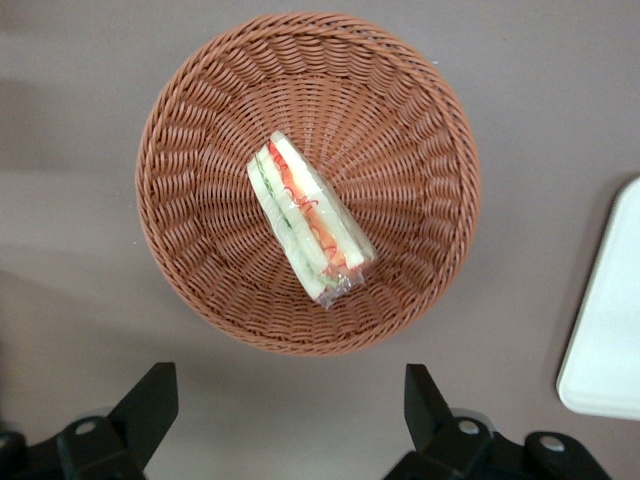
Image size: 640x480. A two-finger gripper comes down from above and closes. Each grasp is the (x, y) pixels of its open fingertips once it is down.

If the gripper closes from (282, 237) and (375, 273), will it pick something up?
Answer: No

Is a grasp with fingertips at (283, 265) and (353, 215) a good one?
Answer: Yes

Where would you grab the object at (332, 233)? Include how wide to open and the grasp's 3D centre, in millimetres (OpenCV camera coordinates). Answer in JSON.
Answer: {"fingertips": [[276, 267], [349, 192]], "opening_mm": 80, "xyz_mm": [-8, -10, 291]}

